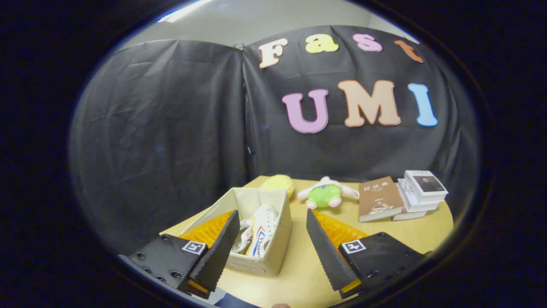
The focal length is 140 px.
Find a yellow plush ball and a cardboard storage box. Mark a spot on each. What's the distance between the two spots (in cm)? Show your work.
Yellow plush ball: at (280, 181), depth: about 62.0 cm
Cardboard storage box: at (242, 199), depth: about 44.9 cm
Gap across the image: about 14.0 cm
Depth gap = 62.0 - 44.9 = 17.1 cm
Distance = sqrt(gap across the image^2 + depth gap^2) = sqrt(14.0^2 + 17.1^2) = 22.1 cm
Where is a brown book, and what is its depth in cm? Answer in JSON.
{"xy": [380, 201], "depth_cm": 39.0}
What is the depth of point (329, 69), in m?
0.719
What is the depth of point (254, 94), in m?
1.036
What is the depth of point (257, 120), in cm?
106.1
